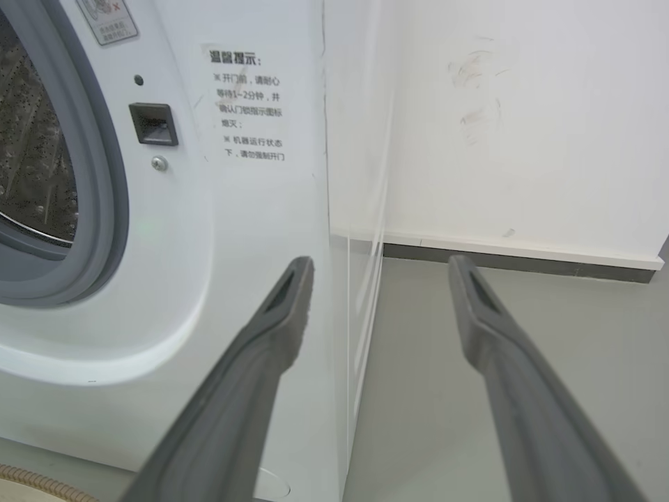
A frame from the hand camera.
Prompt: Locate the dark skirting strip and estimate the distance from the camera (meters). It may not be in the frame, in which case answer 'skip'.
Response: x=524, y=263, 0.82 metres

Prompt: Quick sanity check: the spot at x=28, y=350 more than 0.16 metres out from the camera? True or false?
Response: True.

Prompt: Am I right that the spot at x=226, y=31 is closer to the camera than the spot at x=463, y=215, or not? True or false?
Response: True.

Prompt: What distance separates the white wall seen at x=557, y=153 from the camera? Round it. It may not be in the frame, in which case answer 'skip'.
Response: About 0.67 metres.

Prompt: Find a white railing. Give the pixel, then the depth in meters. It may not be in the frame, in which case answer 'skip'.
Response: skip

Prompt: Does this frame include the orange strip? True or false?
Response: False.

